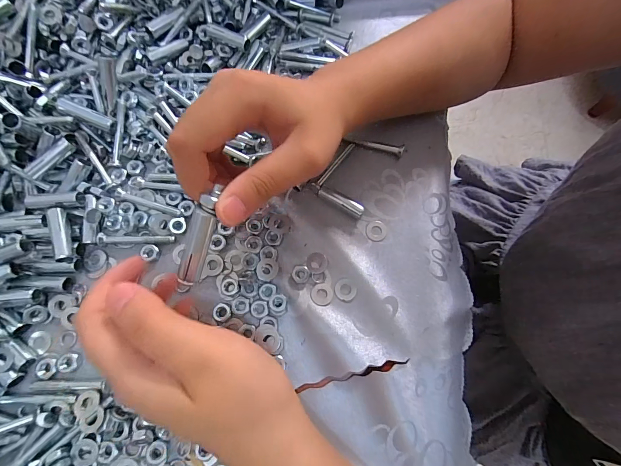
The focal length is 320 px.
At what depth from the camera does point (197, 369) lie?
130 millimetres

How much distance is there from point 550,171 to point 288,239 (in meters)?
0.435

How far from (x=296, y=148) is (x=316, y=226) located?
102mm

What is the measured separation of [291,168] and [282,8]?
0.232 metres

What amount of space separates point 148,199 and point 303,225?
0.415 ft

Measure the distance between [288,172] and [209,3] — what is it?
0.796ft

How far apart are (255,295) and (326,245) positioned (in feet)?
0.219

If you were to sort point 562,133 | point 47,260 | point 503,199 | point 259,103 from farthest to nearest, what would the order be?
point 562,133, point 503,199, point 47,260, point 259,103

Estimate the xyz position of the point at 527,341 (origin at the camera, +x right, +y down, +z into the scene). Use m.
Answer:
(0.202, 0.101, 0.292)

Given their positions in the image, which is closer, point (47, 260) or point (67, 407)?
point (67, 407)

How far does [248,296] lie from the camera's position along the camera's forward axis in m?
0.237

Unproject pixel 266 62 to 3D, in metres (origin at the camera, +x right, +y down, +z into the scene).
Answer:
(-0.041, -0.158, 0.293)

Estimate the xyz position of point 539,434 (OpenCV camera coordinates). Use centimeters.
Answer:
(25.9, 22.9, 35.5)

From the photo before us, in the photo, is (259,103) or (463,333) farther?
(463,333)

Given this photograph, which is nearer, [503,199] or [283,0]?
[283,0]

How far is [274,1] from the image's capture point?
11.75 inches

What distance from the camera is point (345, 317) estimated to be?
0.772 feet

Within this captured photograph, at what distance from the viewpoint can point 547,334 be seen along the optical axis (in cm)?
26.8

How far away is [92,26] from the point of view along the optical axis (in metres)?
0.272

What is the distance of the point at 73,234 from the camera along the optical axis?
0.798ft

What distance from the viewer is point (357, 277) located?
24.3cm

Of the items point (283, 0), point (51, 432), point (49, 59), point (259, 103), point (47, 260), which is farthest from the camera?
point (283, 0)

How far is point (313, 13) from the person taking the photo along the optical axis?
1.020ft
